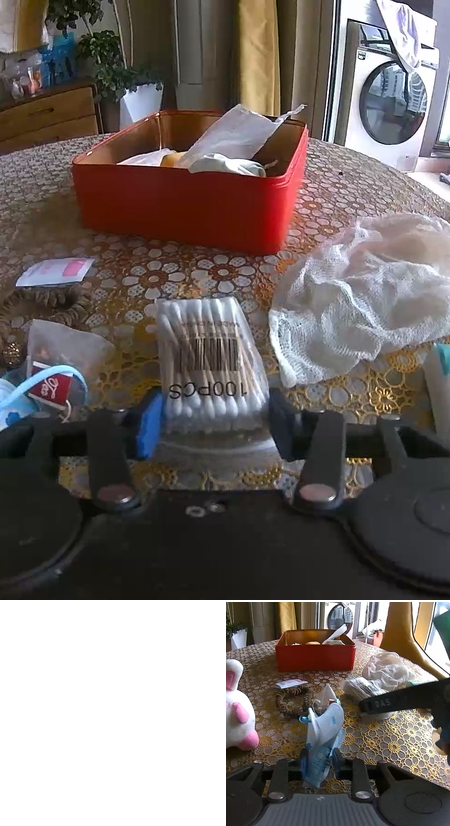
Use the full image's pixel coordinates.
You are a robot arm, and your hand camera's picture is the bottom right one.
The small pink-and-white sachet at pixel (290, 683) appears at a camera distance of 24 centimetres.
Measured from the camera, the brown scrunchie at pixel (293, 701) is 23 centimetres away.
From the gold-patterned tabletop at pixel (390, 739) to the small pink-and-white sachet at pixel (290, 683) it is 18 centimetres.
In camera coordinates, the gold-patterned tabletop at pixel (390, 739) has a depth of 20 centimetres.
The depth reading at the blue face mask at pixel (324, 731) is 13 centimetres.
